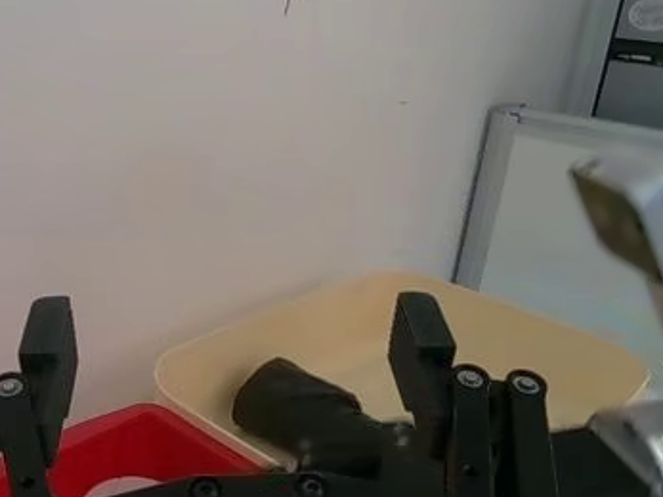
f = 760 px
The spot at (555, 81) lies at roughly 44.1in from the camera.
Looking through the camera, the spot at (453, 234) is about 38.7in away.
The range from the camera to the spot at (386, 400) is 25.6in.
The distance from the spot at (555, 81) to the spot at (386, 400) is 25.7in.
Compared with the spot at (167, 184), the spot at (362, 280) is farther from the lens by 6.9in.
